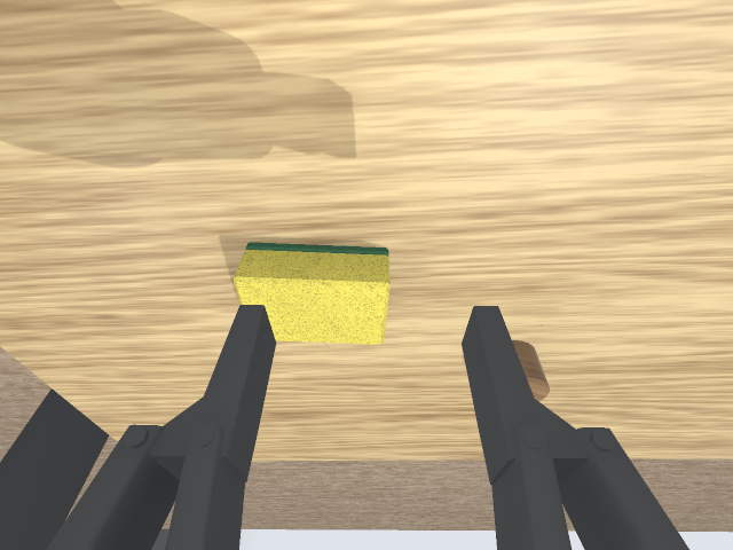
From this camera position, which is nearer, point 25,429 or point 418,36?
point 418,36

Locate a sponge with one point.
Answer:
(317, 290)

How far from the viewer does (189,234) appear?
8.74 inches

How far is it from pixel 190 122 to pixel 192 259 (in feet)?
0.296

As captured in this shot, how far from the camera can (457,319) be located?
0.271m

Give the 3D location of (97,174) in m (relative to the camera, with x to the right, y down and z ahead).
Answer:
(-0.141, -0.053, 0.196)

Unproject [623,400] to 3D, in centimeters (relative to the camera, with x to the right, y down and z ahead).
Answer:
(23.9, 11.6, 34.7)

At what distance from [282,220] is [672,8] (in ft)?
0.635

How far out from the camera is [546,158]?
0.185 meters

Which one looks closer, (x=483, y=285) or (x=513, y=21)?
(x=513, y=21)

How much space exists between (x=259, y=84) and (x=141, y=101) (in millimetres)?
56

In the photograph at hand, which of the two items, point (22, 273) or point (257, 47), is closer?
point (257, 47)

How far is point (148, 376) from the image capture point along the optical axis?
1.090 feet

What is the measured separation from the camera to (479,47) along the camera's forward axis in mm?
153

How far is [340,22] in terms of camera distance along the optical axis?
0.485 ft

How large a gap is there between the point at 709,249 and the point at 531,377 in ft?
0.429

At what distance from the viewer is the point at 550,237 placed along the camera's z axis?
219 mm

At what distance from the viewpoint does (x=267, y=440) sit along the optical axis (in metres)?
0.422
